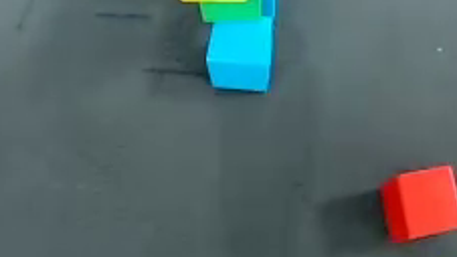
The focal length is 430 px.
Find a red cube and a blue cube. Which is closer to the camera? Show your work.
Red cube: pixel (421, 201), depth ~ 18.6 cm
Blue cube: pixel (241, 49), depth ~ 20.8 cm
Compare the depths: 18.6 < 20.8
Answer: red cube
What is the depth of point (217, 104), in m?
0.233
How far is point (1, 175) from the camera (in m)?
0.221
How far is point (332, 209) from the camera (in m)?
0.214
